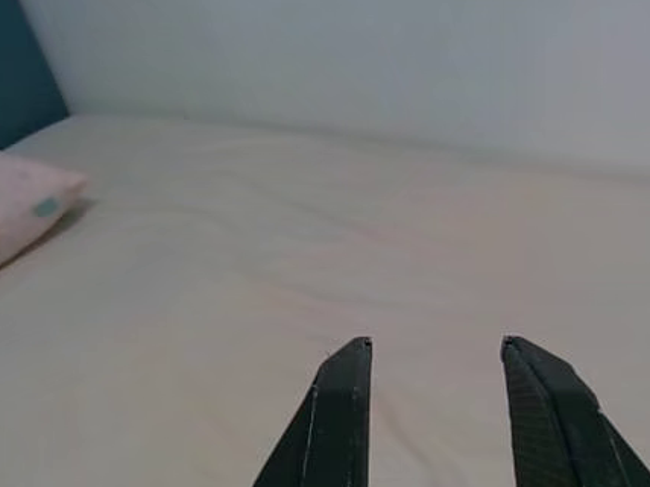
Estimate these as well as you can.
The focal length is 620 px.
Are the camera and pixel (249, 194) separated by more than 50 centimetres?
yes
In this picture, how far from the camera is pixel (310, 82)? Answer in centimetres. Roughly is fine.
95
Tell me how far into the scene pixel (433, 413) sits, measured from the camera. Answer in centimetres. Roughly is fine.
52
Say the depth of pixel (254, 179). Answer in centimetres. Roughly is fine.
91
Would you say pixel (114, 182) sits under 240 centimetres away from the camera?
yes
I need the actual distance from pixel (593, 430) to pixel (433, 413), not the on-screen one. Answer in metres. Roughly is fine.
0.46
